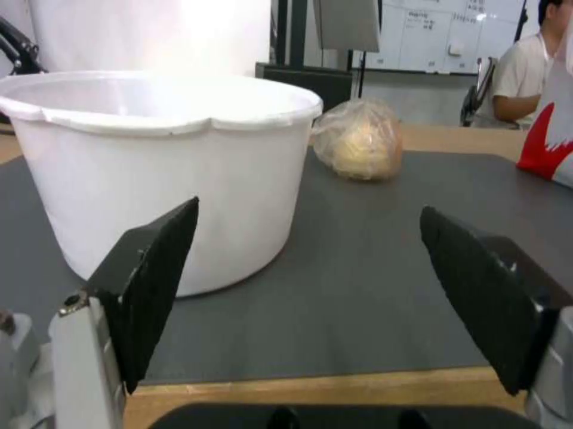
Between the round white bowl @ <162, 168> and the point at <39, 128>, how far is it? 6.6 centimetres
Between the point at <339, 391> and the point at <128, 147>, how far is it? 14.6 centimetres
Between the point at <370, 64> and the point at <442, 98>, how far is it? 92.0 centimetres
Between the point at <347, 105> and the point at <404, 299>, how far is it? 24.0 centimetres
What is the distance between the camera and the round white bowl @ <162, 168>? 15.1 centimetres
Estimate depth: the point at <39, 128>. 14.9 centimetres
